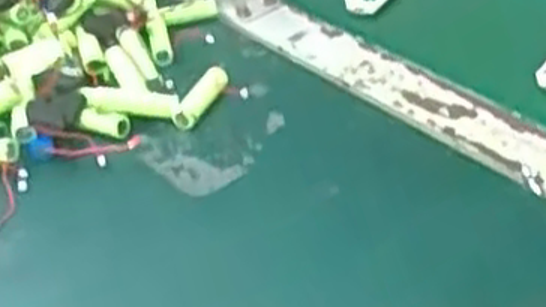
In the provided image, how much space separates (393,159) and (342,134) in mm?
41

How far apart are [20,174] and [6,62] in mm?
93

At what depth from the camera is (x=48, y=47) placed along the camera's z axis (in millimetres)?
656

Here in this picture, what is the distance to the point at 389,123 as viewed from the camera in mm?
591

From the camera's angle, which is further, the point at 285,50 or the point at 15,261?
the point at 285,50

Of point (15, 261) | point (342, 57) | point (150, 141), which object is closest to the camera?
point (15, 261)

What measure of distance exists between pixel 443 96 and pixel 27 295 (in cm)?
26.8

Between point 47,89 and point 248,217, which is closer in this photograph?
point 248,217

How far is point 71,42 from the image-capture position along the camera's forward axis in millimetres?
667

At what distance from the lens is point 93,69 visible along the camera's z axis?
649 millimetres

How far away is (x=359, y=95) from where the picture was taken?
0.62 metres

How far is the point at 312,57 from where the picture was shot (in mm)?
668

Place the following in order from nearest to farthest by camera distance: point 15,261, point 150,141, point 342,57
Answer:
point 15,261, point 150,141, point 342,57

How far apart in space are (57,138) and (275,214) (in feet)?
0.48

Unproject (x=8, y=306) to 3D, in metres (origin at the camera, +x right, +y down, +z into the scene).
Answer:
(-0.136, 0.078, 0.533)

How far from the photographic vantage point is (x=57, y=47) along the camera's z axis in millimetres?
658

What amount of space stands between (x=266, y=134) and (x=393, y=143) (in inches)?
3.04

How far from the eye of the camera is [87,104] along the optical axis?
0.61 metres

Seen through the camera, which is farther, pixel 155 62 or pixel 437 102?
pixel 155 62

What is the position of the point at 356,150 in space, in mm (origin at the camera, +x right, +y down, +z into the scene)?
(47, -2, 566)

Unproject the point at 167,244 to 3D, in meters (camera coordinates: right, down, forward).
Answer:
(-0.056, 0.048, 0.540)

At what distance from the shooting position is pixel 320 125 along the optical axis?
59.9cm

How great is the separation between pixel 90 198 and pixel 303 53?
185 millimetres
